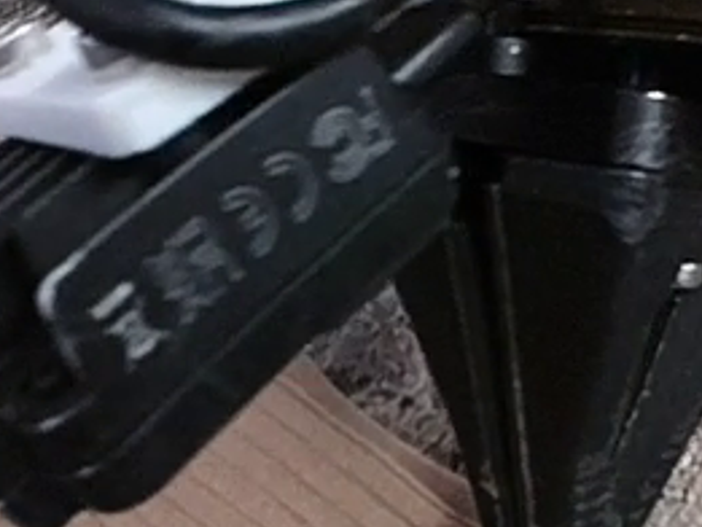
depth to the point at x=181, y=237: 7.1cm
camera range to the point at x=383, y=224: 8.3cm
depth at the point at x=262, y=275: 7.6cm
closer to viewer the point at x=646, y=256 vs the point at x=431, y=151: the point at x=431, y=151
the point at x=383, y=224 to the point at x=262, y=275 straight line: 1.3cm
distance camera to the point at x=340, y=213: 8.0cm
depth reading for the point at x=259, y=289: 7.6cm
